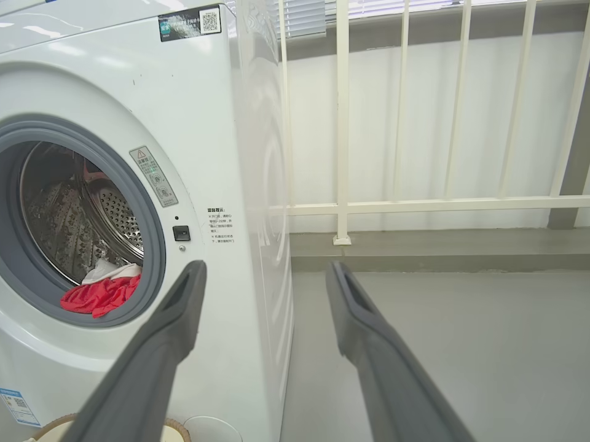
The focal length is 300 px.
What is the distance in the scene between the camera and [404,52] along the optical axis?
3.829 ft

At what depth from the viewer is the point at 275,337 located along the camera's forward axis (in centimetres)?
53.6

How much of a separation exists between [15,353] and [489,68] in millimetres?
1649

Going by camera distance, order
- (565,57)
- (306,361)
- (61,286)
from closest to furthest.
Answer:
(61,286), (306,361), (565,57)

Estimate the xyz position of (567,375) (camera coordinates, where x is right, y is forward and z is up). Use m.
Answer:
(0.624, 0.717, -0.354)

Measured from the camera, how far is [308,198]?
141.3 cm

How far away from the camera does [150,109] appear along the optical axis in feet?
1.065

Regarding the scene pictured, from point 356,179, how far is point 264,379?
1062mm

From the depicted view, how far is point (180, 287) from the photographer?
3.53 inches

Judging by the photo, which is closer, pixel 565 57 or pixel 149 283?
pixel 149 283

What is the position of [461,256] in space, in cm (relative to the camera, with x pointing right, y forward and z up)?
(61.0, 119.3, -13.3)

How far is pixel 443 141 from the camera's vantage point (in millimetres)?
1312

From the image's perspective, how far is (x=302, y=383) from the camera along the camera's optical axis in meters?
0.711

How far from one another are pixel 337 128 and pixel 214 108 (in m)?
0.973

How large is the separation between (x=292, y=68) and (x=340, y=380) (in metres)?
1.148

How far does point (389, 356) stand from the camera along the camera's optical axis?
0.241 ft

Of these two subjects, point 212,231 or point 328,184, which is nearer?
point 212,231

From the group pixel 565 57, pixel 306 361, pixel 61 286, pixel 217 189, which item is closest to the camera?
pixel 217 189

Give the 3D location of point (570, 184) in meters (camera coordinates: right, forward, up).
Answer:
(1.077, 1.304, 0.142)

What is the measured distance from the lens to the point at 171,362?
7.0cm

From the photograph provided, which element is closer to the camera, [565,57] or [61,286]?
[61,286]

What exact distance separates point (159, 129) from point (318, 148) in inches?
41.96

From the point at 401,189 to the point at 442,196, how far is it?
0.560 feet
